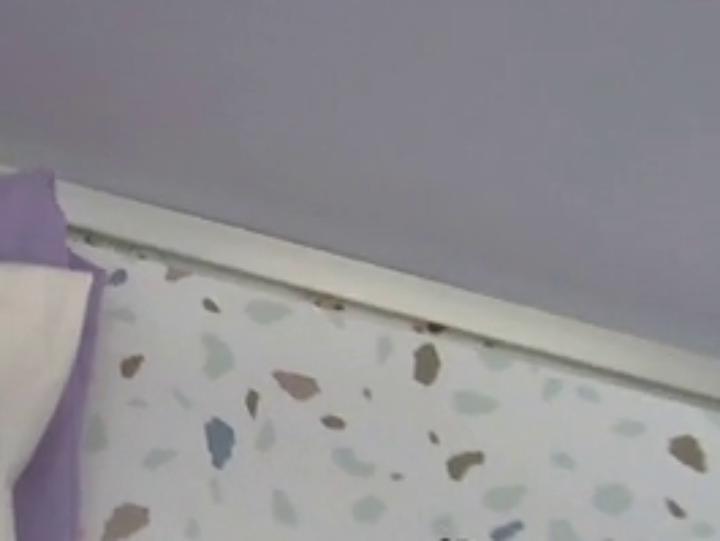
The spot at pixel 321,414 appears at a camera distance of 457 millimetres.
Looking through the camera, the metal rail near 512,311 is about 518 millimetres away.
The estimated depth of the spot at pixel 493,417 from the camera is 483 millimetres.
The camera is separated from the spot at pixel 561,281 by 504 millimetres.
The camera depth at the spot at pixel 482,349 is 496 millimetres.
The distance from the camera to the spot at pixel 210,487 is 428 millimetres.
